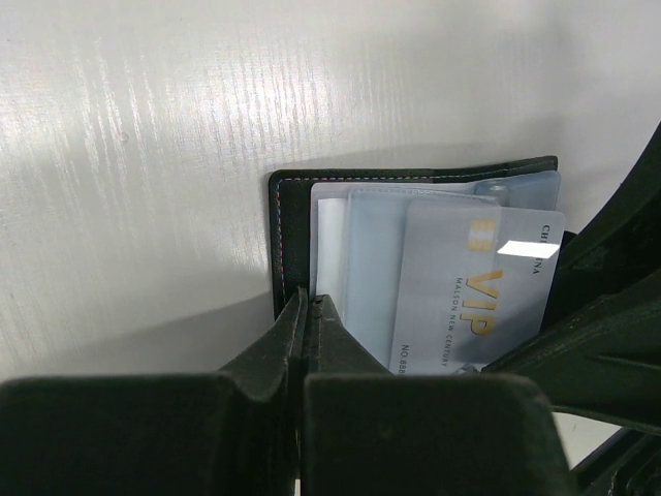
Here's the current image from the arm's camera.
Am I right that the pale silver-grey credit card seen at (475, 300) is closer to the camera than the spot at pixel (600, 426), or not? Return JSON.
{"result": true}

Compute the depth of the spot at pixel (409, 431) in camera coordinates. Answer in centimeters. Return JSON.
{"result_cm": 3.1}

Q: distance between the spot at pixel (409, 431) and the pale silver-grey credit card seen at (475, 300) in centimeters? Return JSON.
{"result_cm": 12.2}

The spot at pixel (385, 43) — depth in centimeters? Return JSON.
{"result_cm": 15.4}

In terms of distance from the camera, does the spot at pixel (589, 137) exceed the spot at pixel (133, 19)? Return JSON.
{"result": true}

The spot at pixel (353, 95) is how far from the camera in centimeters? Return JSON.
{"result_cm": 15.0}

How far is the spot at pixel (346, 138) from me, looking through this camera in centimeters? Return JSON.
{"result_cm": 15.1}

